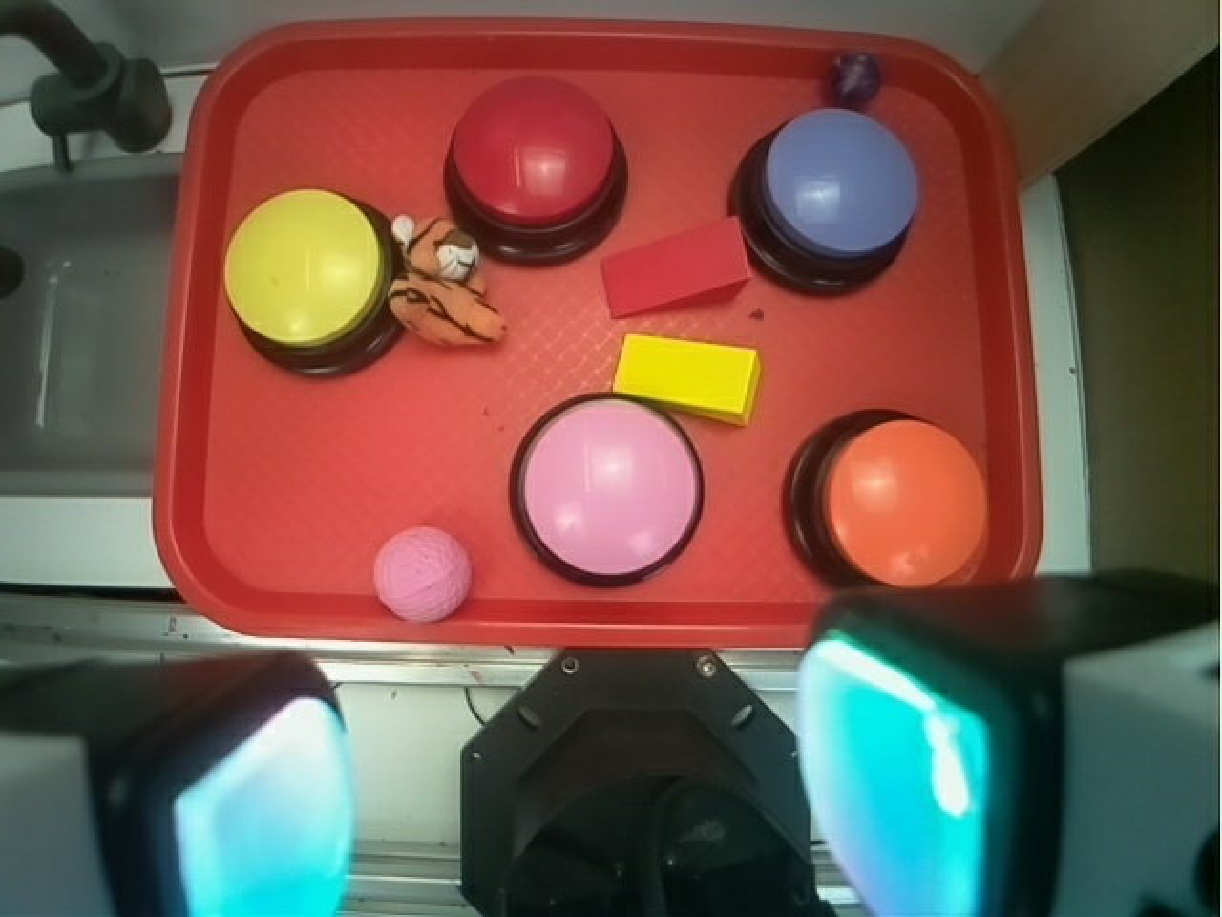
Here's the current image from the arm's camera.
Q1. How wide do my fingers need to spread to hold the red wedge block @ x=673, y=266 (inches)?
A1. about 1.3 inches

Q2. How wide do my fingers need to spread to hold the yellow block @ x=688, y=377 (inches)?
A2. about 1.3 inches

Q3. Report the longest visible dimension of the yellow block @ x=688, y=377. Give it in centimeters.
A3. about 6.3 centimeters

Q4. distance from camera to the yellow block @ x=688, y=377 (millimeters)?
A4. about 285 millimeters

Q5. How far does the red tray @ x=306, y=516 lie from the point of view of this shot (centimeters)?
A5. about 29.6 centimeters

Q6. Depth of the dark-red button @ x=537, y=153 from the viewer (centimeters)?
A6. about 27.4 centimeters

